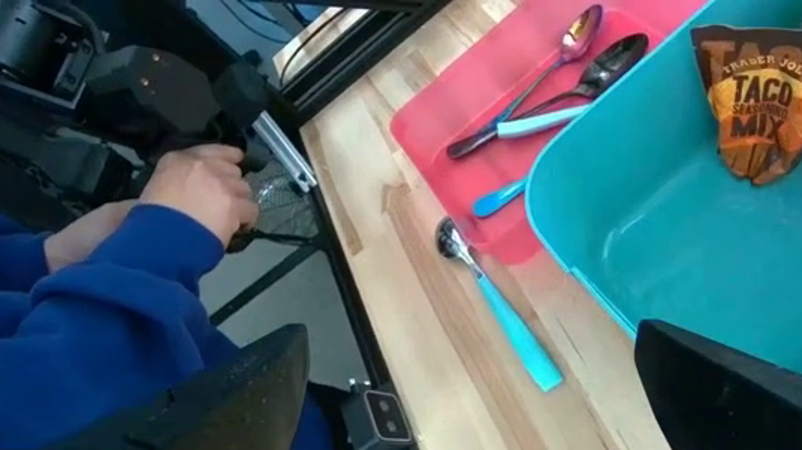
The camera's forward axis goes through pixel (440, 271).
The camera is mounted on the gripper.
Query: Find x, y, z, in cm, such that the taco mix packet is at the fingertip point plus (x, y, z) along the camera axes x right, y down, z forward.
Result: 18.4, -13.2, 16.9
